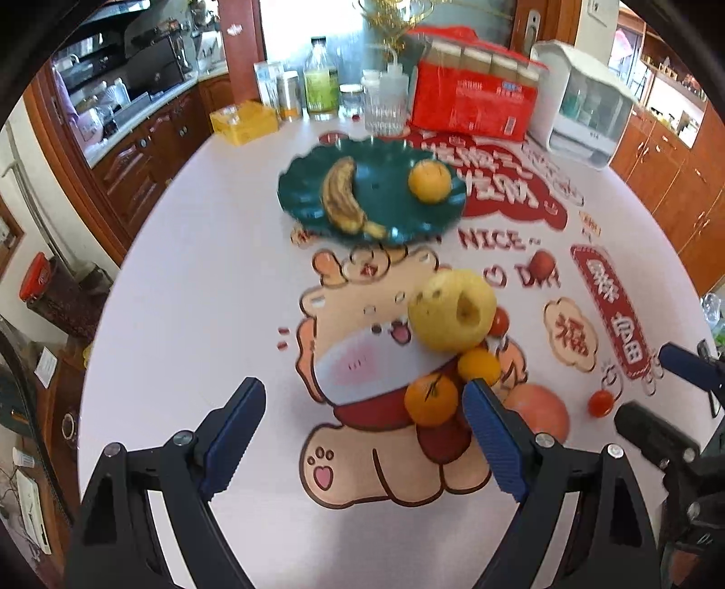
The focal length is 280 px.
farther target (the yellow apple near column 451, row 311, the table near column 204, row 272):
the table
camera depth of the green plate near column 299, row 200:
31.7 centimetres
the banana near column 347, row 200 range from camera:
28.3 centimetres
distance from the small orange near column 431, row 399 to the green plate near column 299, row 200:
26.7 centimetres
